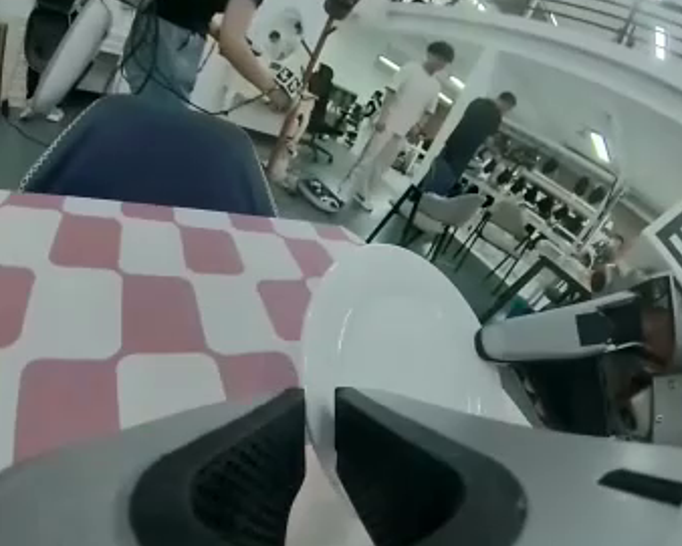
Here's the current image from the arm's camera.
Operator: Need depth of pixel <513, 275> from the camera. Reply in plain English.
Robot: Somewhere near 302 centimetres.
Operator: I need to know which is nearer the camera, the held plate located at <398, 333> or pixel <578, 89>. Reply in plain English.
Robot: The held plate located at <398, 333> is closer.
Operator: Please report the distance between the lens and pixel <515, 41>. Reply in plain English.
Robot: About 280 centimetres.
